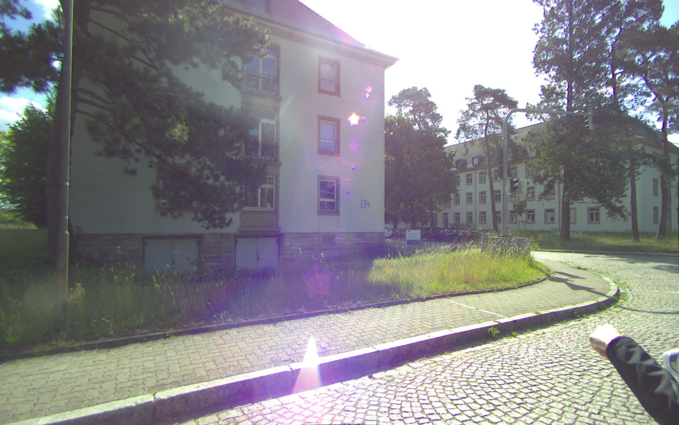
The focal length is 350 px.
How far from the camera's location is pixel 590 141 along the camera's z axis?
26.8m

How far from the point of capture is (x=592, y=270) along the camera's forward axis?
11909 millimetres

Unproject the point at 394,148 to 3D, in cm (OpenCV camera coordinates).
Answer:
(585, -708, 3891)

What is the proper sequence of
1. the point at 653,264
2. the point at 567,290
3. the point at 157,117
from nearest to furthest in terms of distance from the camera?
the point at 567,290 → the point at 157,117 → the point at 653,264

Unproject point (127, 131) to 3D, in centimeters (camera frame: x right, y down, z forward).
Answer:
(-422, -157, 686)

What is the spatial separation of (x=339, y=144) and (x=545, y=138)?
1662 centimetres

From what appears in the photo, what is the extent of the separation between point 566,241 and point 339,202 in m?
17.5

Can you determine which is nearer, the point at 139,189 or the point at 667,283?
the point at 667,283

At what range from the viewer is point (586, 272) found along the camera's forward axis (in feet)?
37.5

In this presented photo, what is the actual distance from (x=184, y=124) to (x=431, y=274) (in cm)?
649

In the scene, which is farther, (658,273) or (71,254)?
(71,254)

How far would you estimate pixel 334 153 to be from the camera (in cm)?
2115

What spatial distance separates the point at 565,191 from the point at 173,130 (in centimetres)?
2479

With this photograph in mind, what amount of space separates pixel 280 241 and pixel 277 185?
296 cm

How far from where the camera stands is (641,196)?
145 feet

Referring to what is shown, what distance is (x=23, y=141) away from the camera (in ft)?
127

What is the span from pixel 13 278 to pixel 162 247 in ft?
35.5

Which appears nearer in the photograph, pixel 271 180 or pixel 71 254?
pixel 71 254

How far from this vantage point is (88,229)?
48.9 ft

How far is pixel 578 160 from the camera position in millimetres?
24789

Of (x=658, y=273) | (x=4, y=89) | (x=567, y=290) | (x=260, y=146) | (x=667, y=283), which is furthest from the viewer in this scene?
(x=260, y=146)

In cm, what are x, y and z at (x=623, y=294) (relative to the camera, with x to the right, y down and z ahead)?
(655, 179, 812)

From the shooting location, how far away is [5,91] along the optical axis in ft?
20.9
